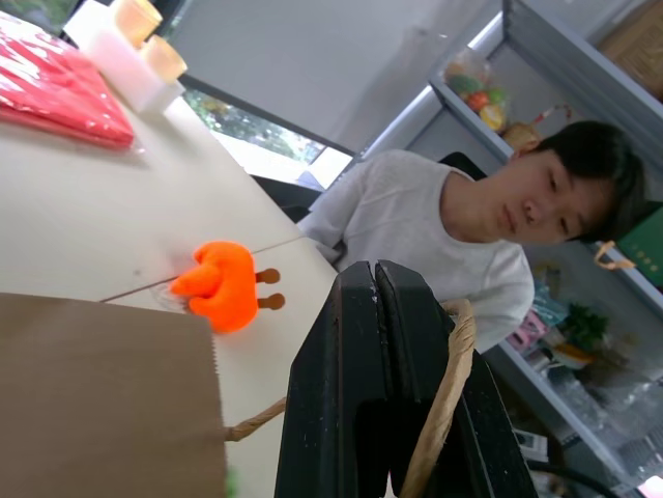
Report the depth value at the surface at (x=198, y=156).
0.623 meters

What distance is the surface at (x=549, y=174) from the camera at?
0.595 meters

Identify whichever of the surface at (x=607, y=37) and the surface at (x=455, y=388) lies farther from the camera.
The surface at (x=607, y=37)

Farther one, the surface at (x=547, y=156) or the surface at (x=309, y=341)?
The surface at (x=547, y=156)

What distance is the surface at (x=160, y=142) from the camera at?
0.556 meters

